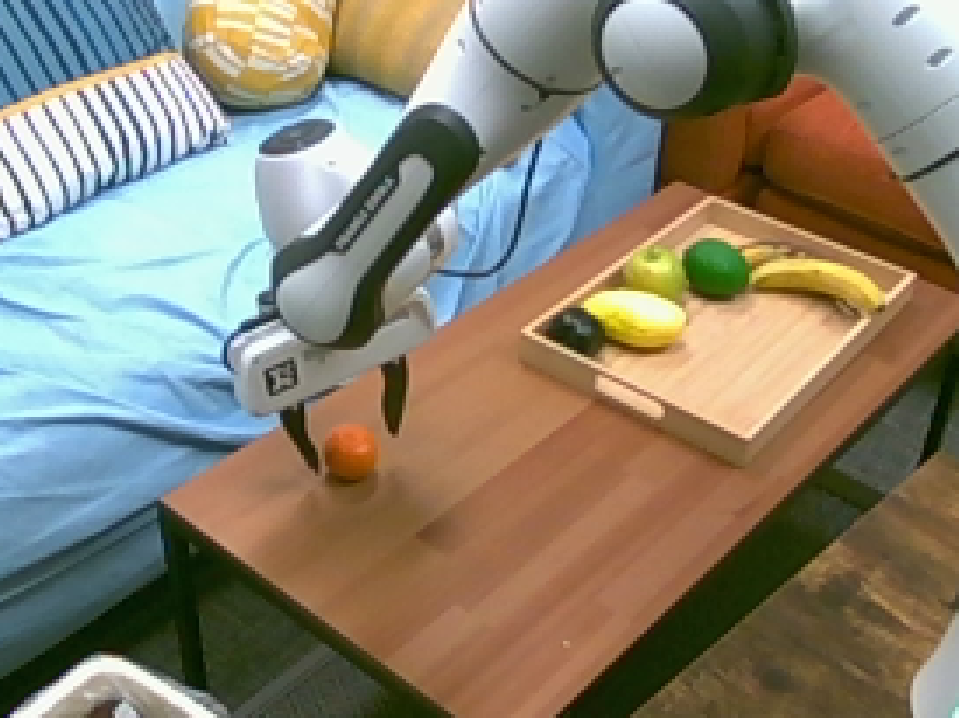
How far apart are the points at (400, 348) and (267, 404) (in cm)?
13.9
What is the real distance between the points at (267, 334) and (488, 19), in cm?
40.6
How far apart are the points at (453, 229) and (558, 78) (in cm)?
23.7
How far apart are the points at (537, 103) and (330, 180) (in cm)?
24.5
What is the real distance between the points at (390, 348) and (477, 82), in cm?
39.7
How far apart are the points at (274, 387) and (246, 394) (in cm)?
2.7
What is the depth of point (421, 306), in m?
1.293
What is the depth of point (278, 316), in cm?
123.5
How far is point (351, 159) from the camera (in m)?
1.143
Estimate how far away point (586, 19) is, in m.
0.905
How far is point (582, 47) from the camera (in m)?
0.922
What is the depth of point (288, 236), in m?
1.173
